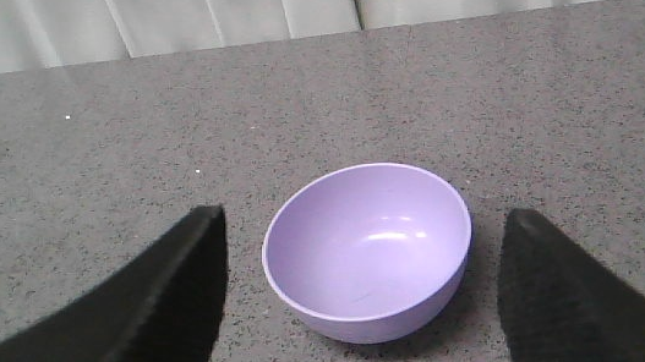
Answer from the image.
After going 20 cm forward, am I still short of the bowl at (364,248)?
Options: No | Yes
Yes
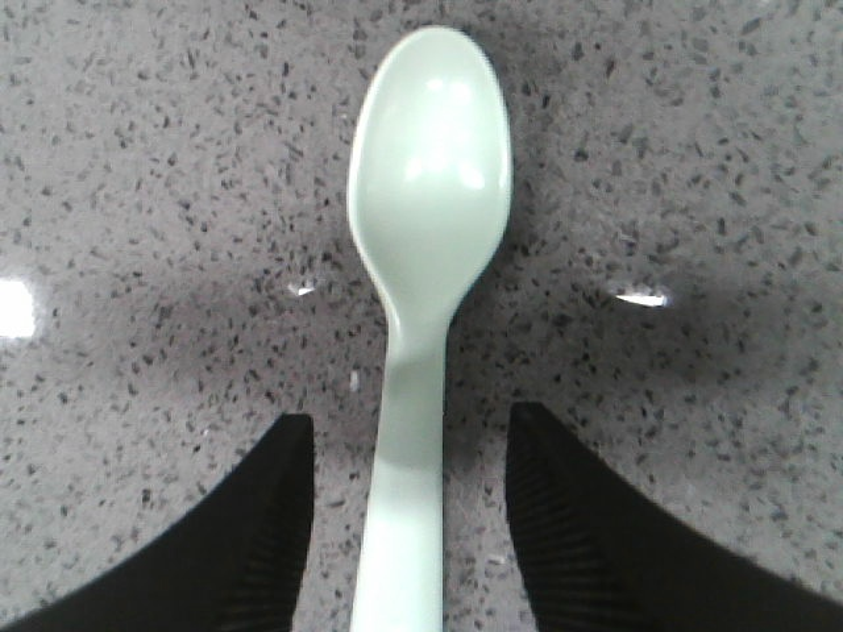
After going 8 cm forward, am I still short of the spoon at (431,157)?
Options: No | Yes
No
